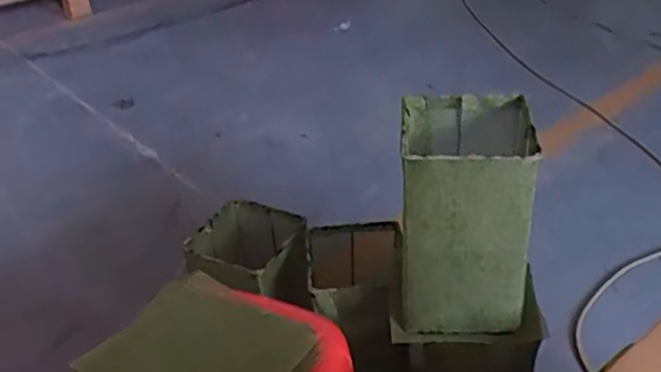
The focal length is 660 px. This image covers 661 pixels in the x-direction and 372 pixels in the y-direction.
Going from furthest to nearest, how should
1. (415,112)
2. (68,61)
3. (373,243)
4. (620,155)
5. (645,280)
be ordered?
(68,61), (620,155), (645,280), (373,243), (415,112)

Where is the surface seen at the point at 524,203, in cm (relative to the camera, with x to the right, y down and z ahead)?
(20.4, 1.8, 70.1)

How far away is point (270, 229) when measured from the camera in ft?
3.420

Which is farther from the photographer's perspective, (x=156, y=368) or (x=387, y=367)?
(x=387, y=367)

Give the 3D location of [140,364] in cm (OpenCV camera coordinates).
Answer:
(-18.9, 17.8, 66.3)

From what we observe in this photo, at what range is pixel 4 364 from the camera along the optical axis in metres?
1.200

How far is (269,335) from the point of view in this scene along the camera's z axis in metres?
0.706

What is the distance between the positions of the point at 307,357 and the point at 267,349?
1.79 inches

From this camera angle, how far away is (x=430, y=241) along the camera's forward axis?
0.736 m

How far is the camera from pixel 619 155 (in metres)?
1.587

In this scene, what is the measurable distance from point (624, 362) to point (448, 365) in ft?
0.918

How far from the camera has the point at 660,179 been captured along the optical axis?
1.492 metres

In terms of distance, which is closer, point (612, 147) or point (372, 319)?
point (372, 319)

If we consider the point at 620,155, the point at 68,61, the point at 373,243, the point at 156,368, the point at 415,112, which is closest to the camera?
the point at 156,368

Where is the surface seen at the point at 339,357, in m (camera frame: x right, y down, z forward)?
(0.011, 0.192, 0.742)

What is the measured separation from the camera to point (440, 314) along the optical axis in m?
0.792

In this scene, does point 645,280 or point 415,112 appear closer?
point 415,112

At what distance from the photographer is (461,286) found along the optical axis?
2.507 feet

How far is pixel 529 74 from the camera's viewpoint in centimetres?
173.0

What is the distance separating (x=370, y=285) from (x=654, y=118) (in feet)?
3.951

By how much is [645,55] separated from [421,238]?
1641 mm

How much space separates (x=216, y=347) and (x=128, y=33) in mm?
2312

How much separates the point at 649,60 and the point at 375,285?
158.0cm
